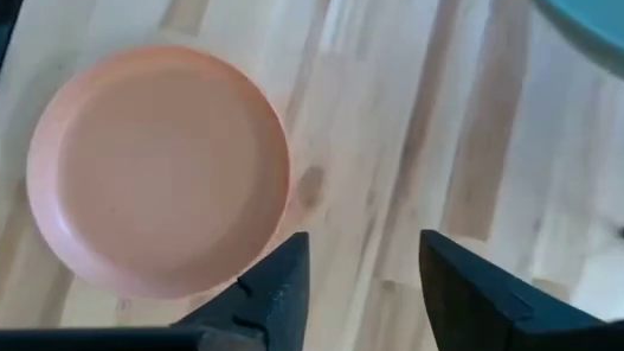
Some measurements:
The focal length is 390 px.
pixel (366, 76) depth:
31.5cm
pixel (366, 76) distance from pixel (523, 110):
13.8cm
lens-to-pixel (523, 110) distance:
31.8cm
pixel (386, 324) depth (from camera):
30.2cm
camera depth of pixel (46, 65):
30.5cm
